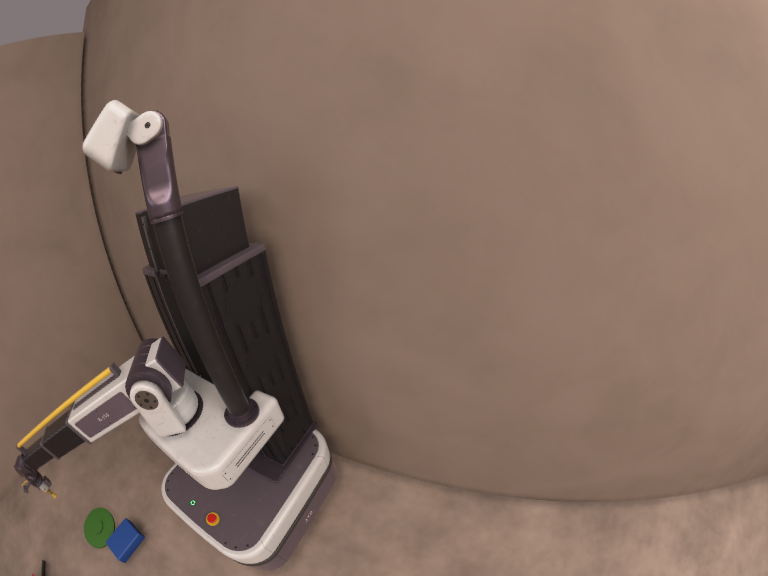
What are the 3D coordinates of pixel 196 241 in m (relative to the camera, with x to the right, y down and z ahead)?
(-0.366, -0.091, 0.487)

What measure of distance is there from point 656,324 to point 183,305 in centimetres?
90.5

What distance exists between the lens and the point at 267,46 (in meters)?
0.445

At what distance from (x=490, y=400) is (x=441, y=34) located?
0.778 m

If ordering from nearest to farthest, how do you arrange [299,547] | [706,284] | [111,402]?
[706,284], [111,402], [299,547]

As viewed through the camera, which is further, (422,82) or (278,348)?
(278,348)

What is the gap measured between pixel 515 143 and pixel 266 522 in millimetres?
1079

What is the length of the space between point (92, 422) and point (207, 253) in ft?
1.788

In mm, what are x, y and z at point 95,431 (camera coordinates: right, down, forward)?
(-724, 360, 412)

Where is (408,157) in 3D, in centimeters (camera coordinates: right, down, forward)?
(4.3, -22.8, 47.6)

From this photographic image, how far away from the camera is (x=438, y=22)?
34.0cm

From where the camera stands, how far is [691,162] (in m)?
0.269

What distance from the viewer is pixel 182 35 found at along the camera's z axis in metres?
0.475

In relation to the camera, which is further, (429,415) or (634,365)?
(429,415)

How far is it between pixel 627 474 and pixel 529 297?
83.1 centimetres

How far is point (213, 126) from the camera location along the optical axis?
583 millimetres

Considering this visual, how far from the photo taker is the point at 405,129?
45.4 centimetres

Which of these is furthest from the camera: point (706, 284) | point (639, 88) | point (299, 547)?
point (299, 547)

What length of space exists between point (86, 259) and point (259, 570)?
1820mm

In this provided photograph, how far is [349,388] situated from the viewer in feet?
2.695

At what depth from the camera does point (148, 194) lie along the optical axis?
0.329 meters

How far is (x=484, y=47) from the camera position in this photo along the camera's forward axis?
33.9 cm
